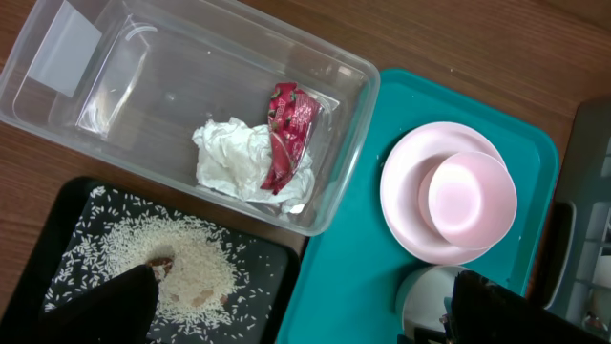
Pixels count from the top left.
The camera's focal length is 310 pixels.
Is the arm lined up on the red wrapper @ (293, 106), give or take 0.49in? No
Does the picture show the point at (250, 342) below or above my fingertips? Below
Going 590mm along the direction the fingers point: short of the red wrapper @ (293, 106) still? No
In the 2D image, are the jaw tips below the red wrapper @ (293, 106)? Yes
